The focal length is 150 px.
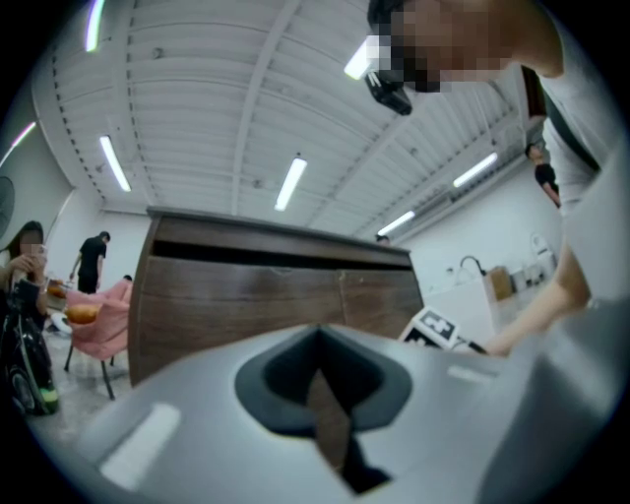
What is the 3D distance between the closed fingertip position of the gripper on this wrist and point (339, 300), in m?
0.211

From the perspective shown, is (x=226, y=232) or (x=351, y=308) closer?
(x=226, y=232)

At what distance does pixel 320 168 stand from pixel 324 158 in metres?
0.209

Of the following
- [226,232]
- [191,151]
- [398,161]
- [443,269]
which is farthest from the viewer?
[443,269]

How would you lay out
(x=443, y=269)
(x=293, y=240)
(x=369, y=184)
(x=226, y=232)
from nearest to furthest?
(x=226, y=232) < (x=293, y=240) < (x=369, y=184) < (x=443, y=269)

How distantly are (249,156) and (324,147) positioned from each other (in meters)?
1.180

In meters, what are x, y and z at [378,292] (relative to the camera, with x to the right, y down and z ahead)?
(0.170, 0.109, 0.376)

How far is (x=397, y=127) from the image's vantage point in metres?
1.536

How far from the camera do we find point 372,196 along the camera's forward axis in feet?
10.288

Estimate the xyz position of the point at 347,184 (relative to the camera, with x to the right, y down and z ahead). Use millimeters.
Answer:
(591, -1250, 2538)

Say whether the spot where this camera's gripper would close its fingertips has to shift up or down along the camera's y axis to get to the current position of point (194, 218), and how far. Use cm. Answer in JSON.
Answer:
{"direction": "up", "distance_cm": 11.8}

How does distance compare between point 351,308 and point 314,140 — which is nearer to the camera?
point 351,308

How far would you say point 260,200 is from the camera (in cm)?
290.8

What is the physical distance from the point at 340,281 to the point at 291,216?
3417mm

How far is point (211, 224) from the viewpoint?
240 mm

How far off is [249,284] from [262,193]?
295.8cm

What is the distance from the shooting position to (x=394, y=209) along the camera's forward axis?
3.437 meters

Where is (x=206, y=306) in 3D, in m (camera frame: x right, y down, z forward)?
(-0.170, 0.084, 0.192)

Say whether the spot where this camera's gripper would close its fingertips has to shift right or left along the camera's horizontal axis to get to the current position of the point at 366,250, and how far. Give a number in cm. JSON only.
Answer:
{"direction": "right", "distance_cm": 13.9}

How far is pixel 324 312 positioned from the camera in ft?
0.933

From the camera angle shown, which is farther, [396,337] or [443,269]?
[443,269]

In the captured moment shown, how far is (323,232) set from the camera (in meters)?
0.352

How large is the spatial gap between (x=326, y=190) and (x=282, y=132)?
1425 millimetres

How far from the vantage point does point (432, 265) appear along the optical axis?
12.123ft

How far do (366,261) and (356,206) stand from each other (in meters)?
3.344

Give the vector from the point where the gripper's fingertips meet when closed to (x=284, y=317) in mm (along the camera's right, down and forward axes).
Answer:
(-62, 61, 136)

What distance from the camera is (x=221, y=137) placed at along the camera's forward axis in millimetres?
1588
